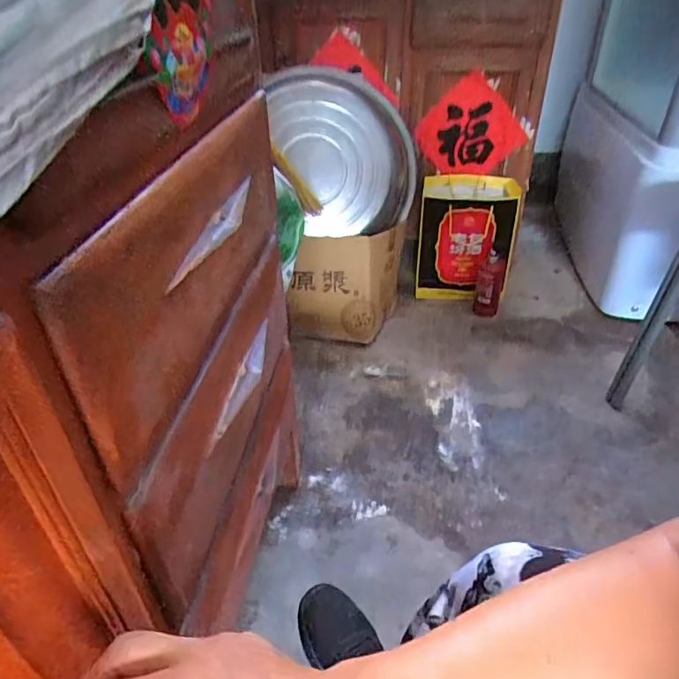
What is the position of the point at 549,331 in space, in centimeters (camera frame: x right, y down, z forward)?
(54.7, -2.2, 138.9)

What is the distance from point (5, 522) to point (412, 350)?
3.835 feet

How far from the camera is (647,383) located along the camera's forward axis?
117.8 centimetres

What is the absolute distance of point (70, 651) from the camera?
312 millimetres

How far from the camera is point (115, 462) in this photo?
35.3 cm

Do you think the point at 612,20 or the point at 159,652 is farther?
the point at 612,20

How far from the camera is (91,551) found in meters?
0.322

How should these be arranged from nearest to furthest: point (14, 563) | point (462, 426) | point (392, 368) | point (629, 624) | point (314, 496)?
point (14, 563)
point (629, 624)
point (314, 496)
point (462, 426)
point (392, 368)

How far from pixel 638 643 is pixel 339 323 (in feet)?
3.691

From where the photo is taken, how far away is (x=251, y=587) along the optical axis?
2.795 ft

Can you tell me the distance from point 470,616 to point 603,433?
95.8 cm

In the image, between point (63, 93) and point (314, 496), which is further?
point (314, 496)

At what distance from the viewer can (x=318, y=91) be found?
117.1cm

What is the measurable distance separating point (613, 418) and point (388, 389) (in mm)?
496

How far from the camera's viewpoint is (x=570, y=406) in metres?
1.221

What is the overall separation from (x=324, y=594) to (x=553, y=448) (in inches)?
24.31

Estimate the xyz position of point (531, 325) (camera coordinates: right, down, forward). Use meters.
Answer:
(0.504, -0.036, 1.403)

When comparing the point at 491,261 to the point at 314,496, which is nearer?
the point at 314,496

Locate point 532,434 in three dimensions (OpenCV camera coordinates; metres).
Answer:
(0.410, 0.201, 1.135)

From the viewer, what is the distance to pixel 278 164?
91.6 centimetres

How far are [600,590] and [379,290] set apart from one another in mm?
1144

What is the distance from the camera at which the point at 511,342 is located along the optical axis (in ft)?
4.512

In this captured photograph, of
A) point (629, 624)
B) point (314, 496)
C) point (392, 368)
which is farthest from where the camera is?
point (392, 368)
